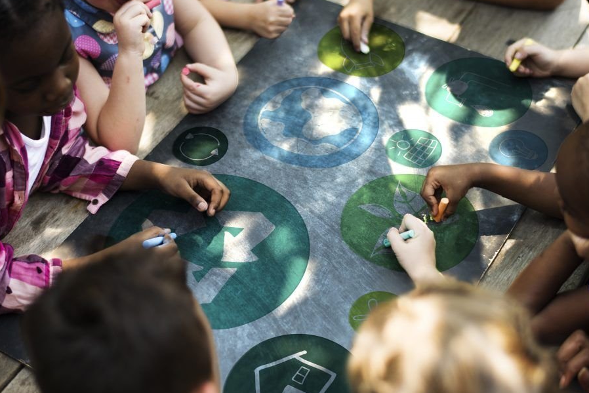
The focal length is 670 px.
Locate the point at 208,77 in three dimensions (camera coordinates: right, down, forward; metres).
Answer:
(-0.21, -0.30, 1.68)

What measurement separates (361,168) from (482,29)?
0.65 metres

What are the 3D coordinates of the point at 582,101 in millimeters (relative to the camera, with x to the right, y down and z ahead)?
(694, -229, 1627)

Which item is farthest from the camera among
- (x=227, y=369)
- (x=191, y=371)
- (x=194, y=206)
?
(x=194, y=206)

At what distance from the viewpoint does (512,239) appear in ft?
4.81

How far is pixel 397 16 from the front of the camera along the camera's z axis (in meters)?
1.95

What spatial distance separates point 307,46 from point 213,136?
0.40m

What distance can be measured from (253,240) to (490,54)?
874 mm

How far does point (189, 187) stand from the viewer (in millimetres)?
1461

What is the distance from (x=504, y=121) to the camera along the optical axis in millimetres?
1658

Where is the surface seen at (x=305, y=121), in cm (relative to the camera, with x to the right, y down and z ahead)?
(3, -19, 167)

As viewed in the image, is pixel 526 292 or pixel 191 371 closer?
pixel 191 371

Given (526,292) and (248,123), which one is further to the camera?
(248,123)

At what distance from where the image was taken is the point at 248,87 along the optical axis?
1.74 m

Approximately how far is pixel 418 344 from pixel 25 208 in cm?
105

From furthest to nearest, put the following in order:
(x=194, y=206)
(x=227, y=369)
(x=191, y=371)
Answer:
(x=194, y=206)
(x=227, y=369)
(x=191, y=371)

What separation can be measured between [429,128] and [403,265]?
42 centimetres

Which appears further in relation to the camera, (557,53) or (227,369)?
(557,53)

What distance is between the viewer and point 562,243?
4.21 feet

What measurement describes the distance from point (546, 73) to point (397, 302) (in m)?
1.07

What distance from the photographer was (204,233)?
1470mm

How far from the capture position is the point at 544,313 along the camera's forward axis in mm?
1302

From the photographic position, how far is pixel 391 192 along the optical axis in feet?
5.02
